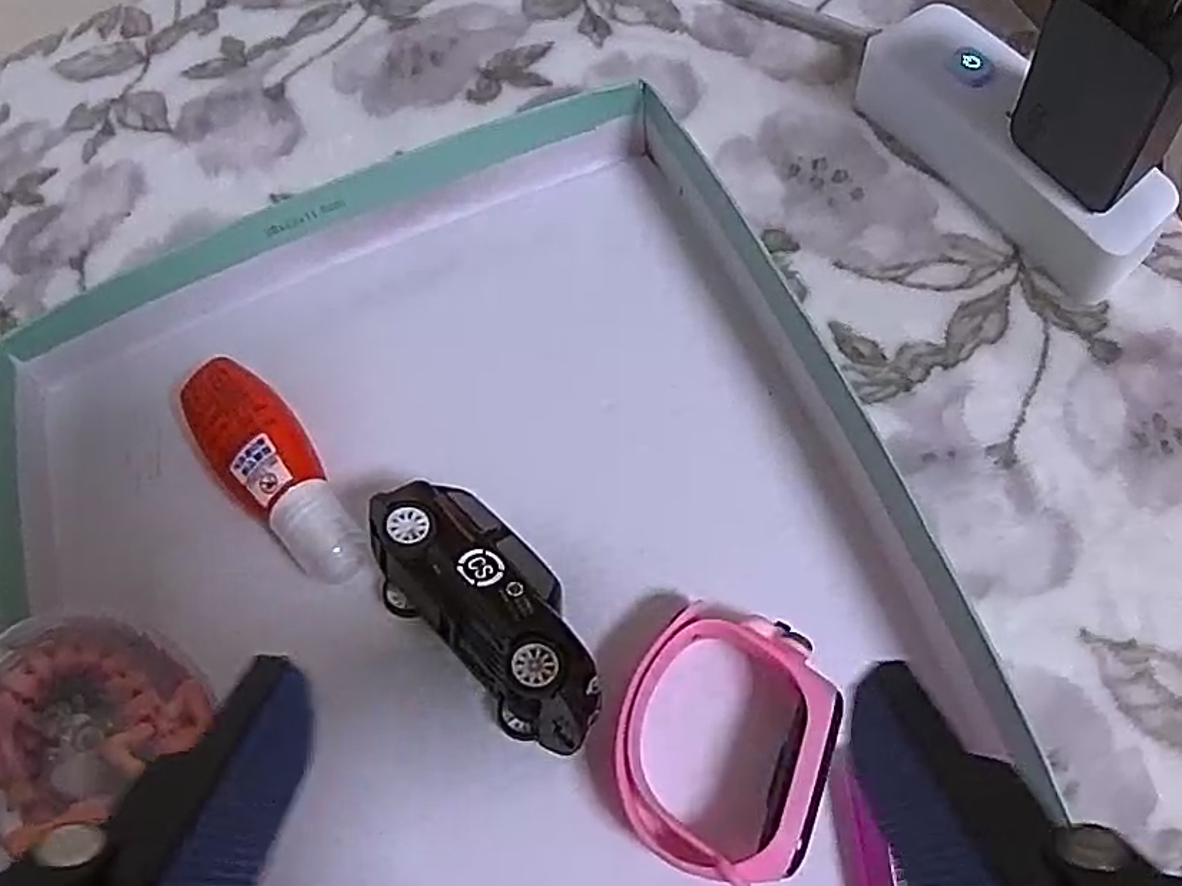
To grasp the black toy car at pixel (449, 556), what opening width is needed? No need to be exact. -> 0.03 meters
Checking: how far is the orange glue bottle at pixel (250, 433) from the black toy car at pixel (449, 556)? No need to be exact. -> 0.07 meters
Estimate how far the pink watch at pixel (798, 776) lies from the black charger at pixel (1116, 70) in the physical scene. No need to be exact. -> 0.20 meters
